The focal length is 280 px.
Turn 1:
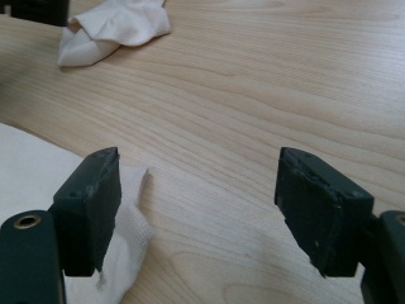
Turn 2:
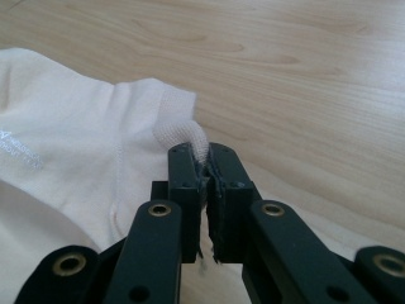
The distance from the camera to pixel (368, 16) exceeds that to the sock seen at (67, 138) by 13.3 cm.
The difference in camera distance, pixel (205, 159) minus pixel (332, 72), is -12.9 cm.
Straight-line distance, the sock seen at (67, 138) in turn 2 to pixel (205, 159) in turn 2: 7.5 cm.
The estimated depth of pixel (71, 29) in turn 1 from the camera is 25.8 cm.
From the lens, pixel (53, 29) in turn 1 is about 27.9 cm away.
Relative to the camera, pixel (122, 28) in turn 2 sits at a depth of 30.3 cm.
